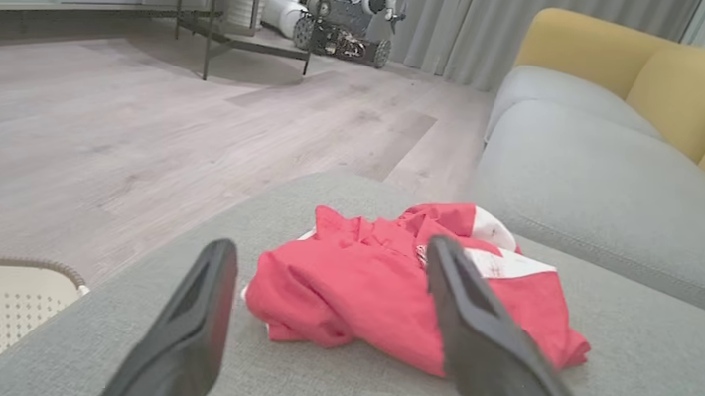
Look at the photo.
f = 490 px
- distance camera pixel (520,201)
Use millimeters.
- 753 millimeters
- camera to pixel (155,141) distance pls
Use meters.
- 1.375 meters
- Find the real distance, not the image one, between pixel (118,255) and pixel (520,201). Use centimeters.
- 72.0 centimeters
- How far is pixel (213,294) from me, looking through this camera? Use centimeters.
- 8.7 centimeters
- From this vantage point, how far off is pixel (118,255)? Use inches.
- 35.2 inches
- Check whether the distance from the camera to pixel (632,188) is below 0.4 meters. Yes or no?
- no
